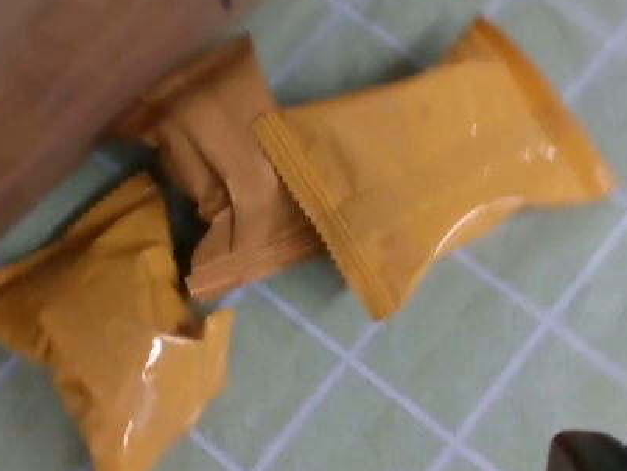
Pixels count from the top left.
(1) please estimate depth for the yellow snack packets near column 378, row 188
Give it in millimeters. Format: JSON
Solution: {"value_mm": 296}
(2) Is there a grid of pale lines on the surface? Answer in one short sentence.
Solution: Yes, pale lines form a grid across the surface.
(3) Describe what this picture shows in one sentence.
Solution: Three small sealed packets, in yellow-orange and brownish-orange wrappers, lie on a green surface with a grid of pale lines, next to a blurry brownish object at the upper left.
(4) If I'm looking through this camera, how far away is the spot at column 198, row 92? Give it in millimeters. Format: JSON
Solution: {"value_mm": 300}
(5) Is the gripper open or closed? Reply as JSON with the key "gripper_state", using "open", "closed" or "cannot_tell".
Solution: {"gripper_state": "cannot_tell"}
